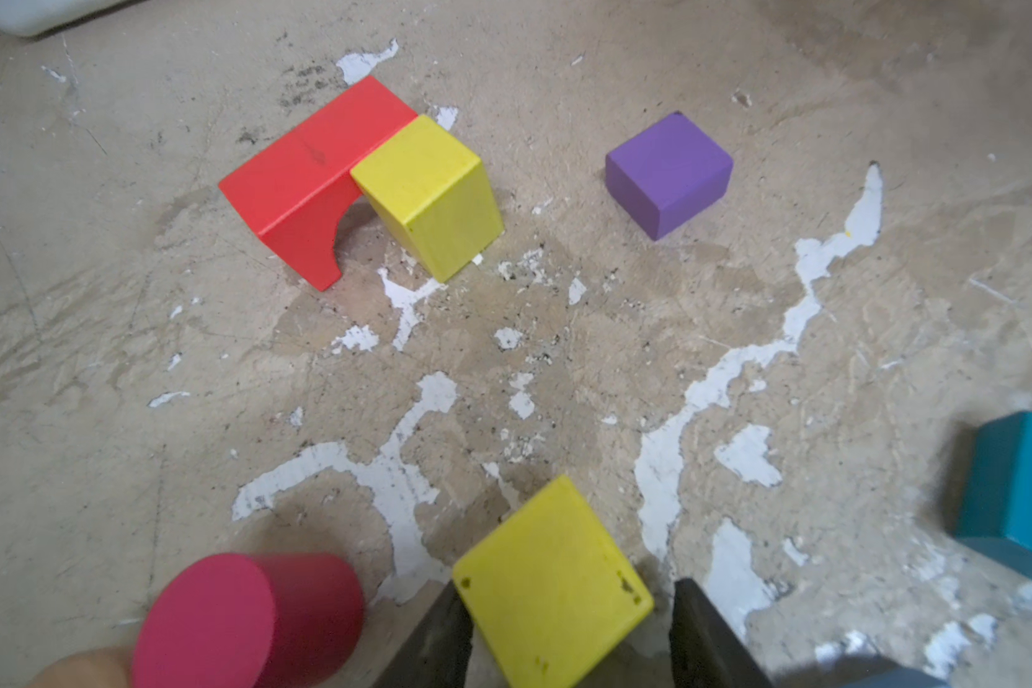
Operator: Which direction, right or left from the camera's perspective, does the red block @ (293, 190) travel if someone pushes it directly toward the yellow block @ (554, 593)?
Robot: right
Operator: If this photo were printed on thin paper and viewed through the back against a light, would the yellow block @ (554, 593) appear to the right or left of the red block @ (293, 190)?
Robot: left
